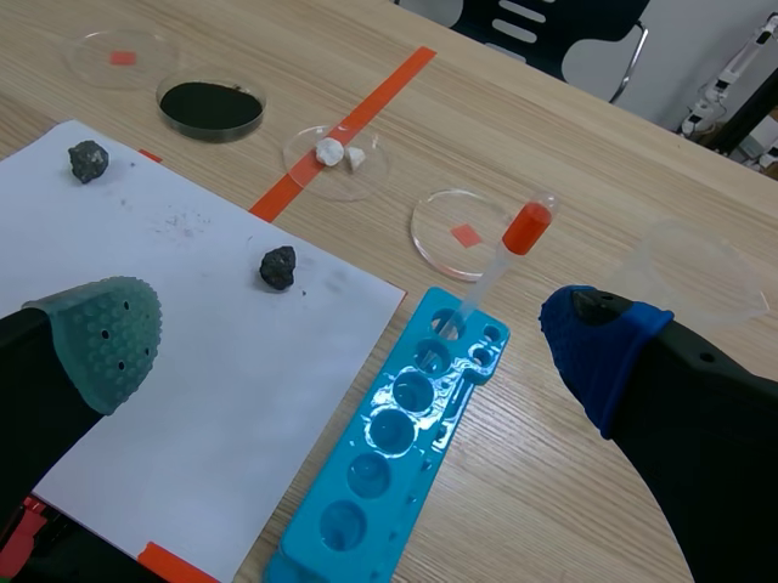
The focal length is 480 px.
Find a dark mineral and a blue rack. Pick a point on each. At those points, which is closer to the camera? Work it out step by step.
Dark mineral: at (88, 157), depth ~ 32.6 cm
Blue rack: at (349, 528), depth ~ 18.9 cm
Depths: 18.9 < 32.6
Closer: blue rack
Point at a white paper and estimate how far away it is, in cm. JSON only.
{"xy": [187, 470], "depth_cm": 24.8}
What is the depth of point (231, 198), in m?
0.36
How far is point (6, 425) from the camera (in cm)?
7.5
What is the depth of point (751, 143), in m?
1.58
